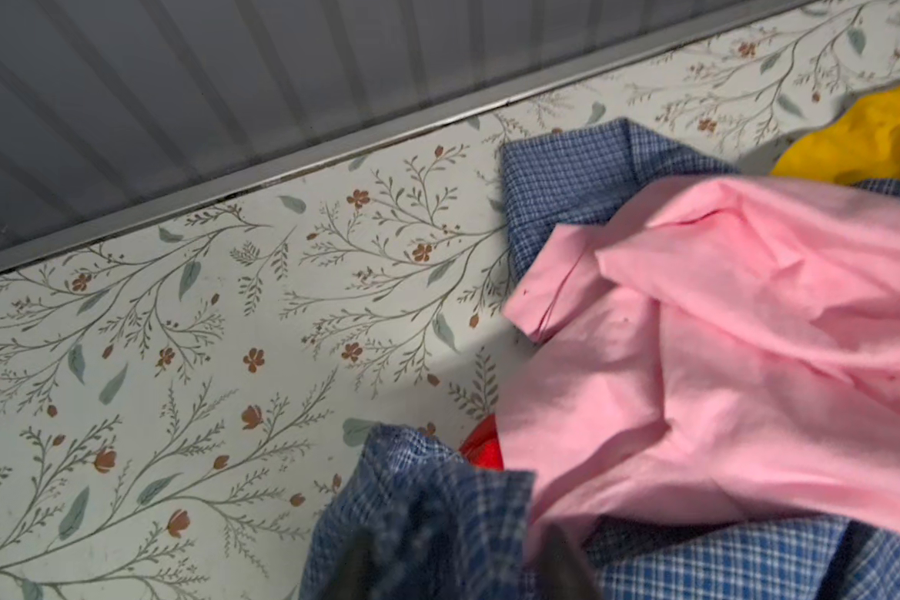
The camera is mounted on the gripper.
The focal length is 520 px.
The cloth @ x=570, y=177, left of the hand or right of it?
right
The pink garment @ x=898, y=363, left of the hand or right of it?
right
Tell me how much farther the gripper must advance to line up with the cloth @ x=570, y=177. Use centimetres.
34
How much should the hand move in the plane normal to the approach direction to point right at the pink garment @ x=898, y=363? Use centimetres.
24 to the right, 9 down
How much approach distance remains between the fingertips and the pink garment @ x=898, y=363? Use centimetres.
16
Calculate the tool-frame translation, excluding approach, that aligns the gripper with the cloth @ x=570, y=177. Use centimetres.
10 to the right, 5 down
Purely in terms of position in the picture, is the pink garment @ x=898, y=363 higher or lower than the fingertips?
higher
